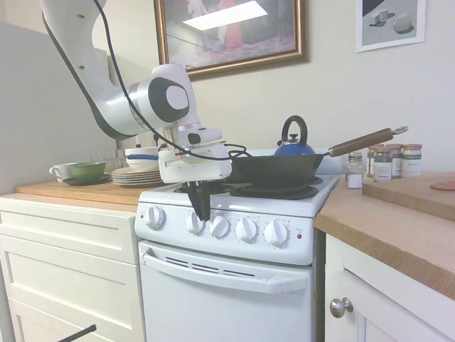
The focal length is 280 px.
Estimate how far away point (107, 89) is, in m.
0.55
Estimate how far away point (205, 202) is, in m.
0.65
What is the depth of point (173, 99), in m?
0.52
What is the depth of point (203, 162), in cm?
60.1
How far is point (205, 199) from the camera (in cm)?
64.9
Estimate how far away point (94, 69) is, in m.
0.52
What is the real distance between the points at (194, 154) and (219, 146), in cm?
5.9
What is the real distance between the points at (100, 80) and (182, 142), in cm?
19.3
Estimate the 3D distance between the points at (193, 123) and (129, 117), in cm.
13.6
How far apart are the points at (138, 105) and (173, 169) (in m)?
0.20
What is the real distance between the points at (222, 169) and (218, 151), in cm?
3.9
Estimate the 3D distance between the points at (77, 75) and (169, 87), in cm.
16.5
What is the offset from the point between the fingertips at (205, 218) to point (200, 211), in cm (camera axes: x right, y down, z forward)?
-0.9, -1.7, -1.3
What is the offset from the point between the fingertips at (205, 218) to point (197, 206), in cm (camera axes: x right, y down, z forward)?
-1.7, -3.0, -1.1
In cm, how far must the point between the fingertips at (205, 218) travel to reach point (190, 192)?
7.2
